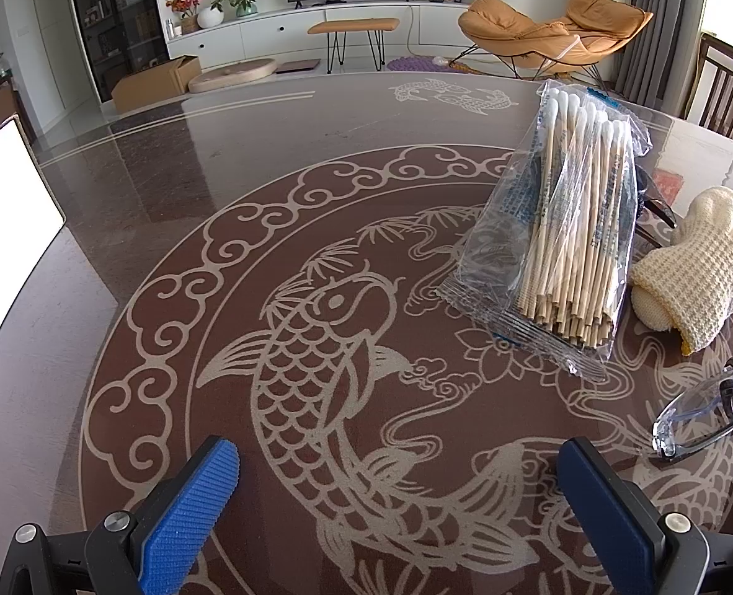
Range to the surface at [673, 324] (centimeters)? approximately 11.4 cm
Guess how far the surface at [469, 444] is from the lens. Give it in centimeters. approximately 11.2 cm
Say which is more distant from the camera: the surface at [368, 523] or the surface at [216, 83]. the surface at [216, 83]
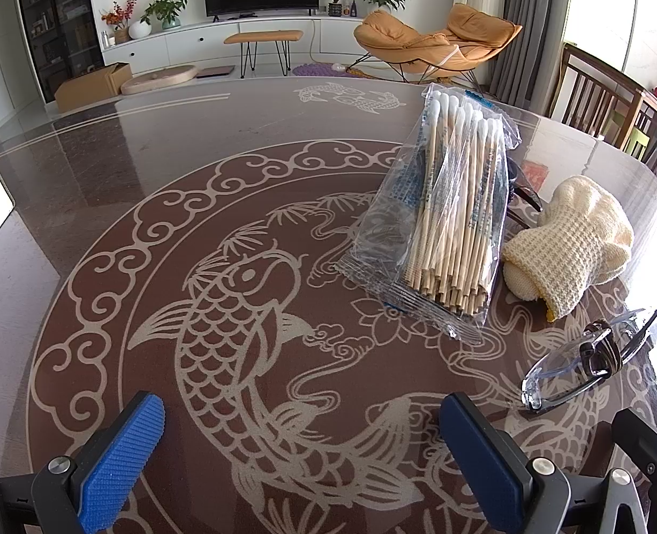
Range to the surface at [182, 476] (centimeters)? approximately 8.8 cm
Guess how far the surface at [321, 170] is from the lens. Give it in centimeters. approximately 21.1 cm
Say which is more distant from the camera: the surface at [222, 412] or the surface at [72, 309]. the surface at [72, 309]
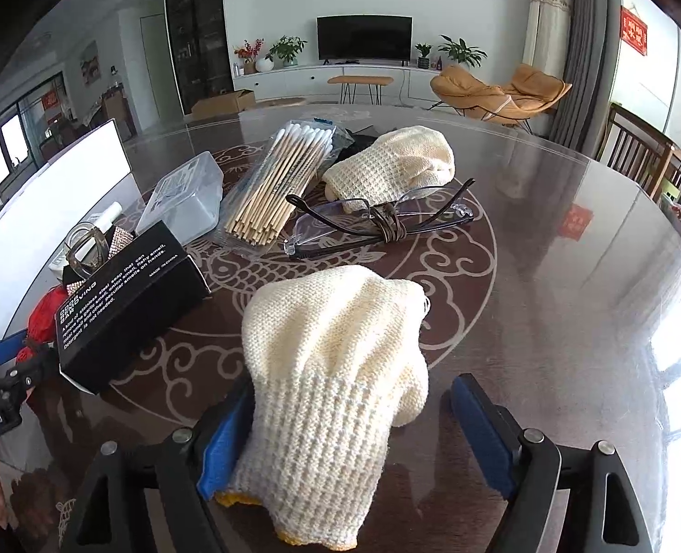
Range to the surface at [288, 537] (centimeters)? approximately 5.8 cm
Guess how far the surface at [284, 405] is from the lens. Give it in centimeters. approximately 7.9 cm
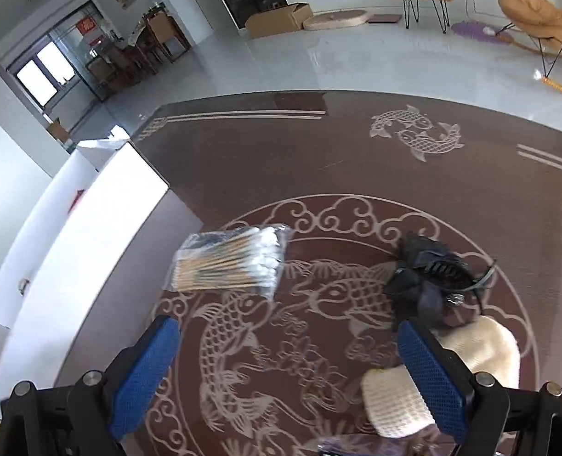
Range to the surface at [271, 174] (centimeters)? approximately 30.5 cm
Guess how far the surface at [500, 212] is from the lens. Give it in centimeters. approximately 18.3 cm
